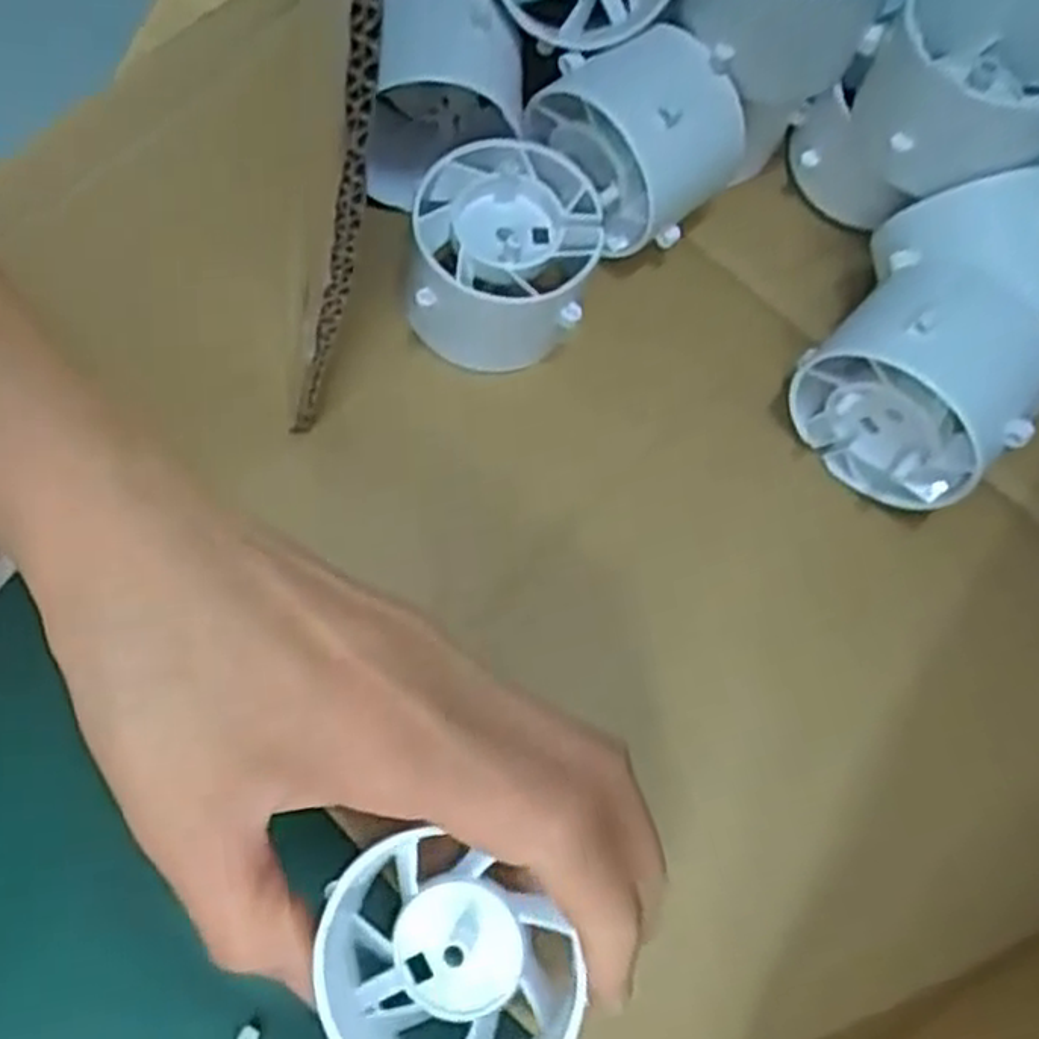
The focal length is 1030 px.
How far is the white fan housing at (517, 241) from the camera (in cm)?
27.3
